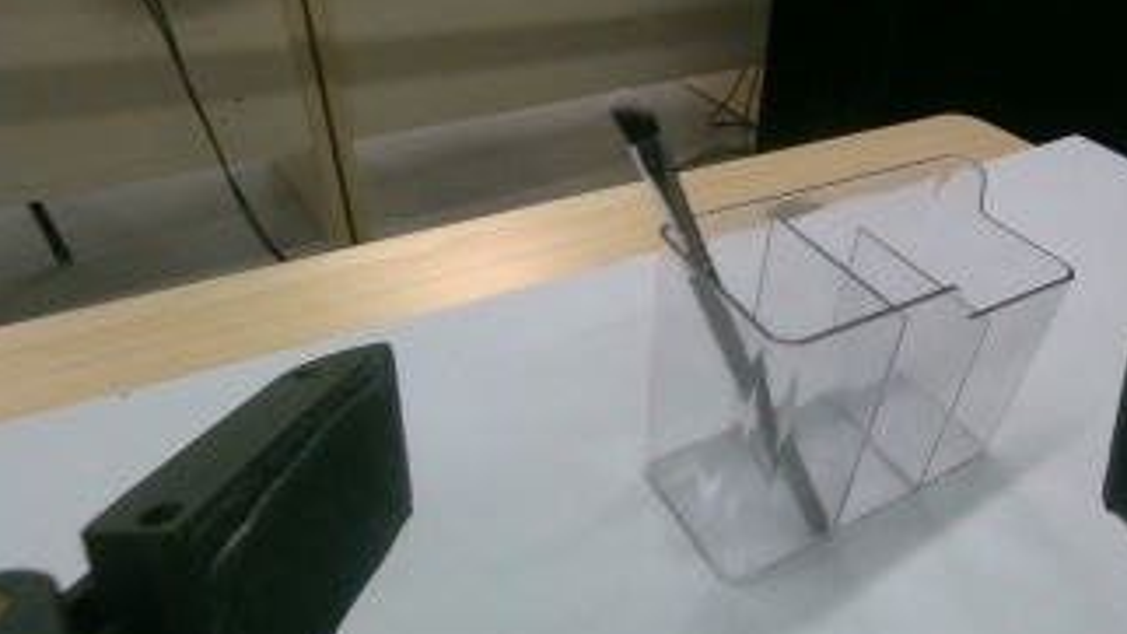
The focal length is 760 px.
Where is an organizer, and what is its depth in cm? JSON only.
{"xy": [845, 348], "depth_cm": 19.1}
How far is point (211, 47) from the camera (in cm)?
113.9
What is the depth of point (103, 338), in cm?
33.3
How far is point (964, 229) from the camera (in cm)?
27.0
